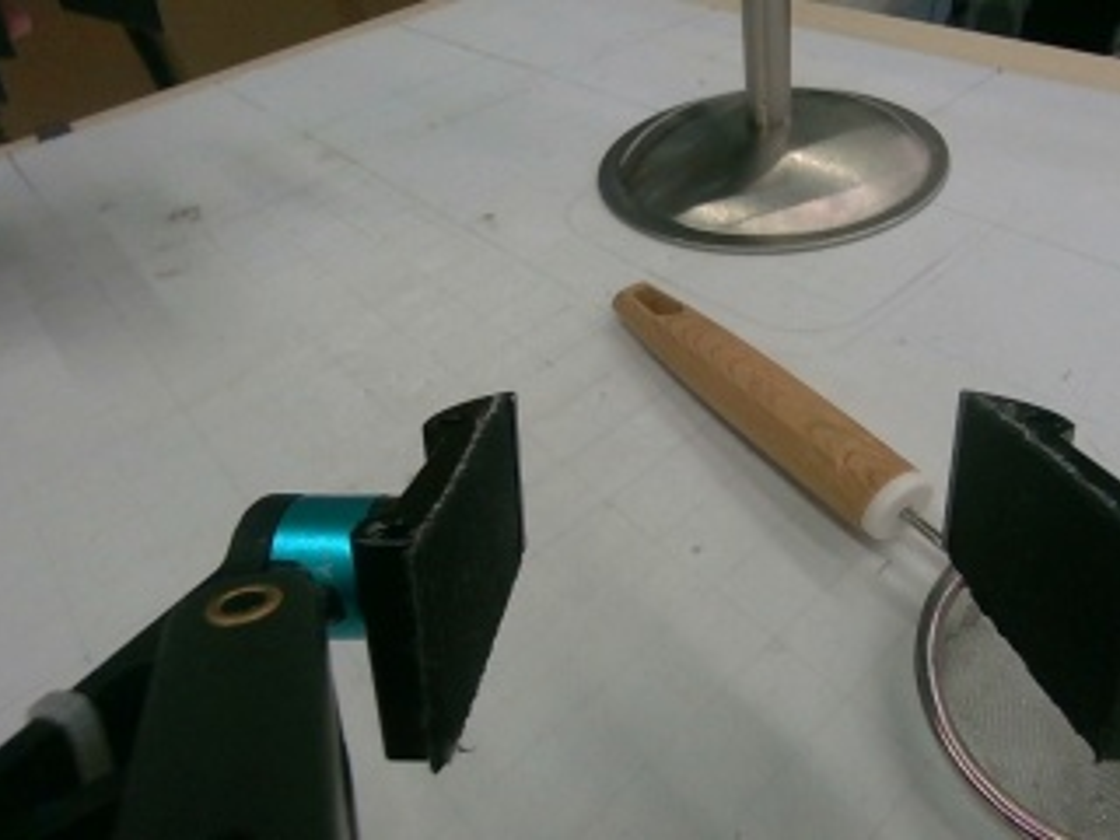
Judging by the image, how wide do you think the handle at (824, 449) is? Around 0.8 inches, I'd say.
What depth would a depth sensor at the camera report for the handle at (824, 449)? Its depth is about 7.2 inches.
